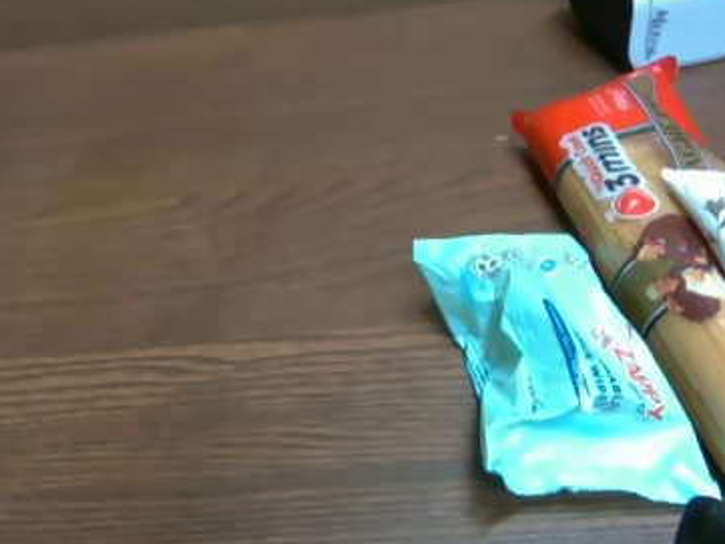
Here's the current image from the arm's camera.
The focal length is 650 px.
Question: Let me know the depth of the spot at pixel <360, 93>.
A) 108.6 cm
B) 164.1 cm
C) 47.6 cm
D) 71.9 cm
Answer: C

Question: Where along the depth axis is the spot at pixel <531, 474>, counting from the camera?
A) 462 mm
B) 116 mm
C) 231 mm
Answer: C

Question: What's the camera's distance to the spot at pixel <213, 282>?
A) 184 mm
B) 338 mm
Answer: B

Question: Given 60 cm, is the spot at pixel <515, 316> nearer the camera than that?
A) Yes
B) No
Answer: A

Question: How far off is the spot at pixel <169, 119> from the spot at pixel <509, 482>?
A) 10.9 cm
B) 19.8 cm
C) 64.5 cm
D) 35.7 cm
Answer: D

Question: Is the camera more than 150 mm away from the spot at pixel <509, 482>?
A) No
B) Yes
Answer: B

